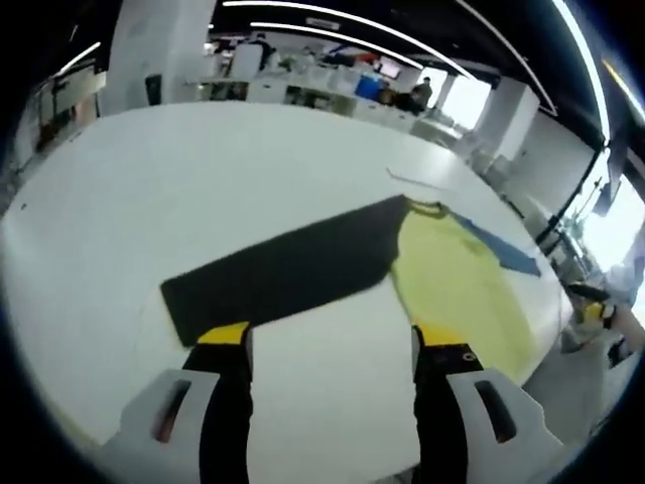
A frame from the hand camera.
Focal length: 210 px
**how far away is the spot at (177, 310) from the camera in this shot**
7.0in.

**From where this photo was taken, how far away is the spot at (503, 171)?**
108.6in.

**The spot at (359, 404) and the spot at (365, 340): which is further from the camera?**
The spot at (365, 340).

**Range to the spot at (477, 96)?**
144.2in.

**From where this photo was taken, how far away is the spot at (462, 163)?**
40.1in.

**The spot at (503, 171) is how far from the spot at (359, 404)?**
165.8in.

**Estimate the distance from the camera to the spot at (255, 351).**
7.0in.

